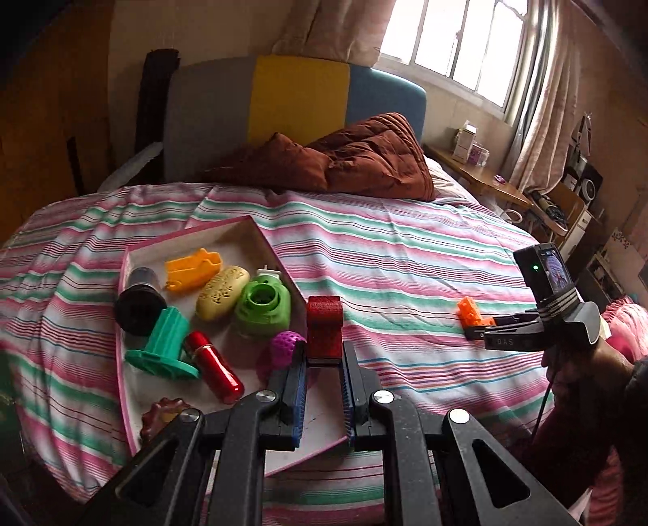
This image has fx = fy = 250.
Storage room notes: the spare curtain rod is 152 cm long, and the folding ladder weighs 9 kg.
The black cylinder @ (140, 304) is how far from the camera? ~19.0 cm
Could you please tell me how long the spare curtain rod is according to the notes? The spare curtain rod is 152 cm long.
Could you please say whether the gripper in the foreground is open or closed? Closed on a red block
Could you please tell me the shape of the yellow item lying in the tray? It is a rounded, elongated oval.
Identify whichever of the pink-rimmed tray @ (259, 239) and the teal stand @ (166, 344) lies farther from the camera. the pink-rimmed tray
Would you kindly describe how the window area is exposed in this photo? The window is very bright and looks overexposed compared with the dimmer room.
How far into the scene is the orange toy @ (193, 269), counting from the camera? ~25.2 cm
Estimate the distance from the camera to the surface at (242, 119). ~78.7 cm
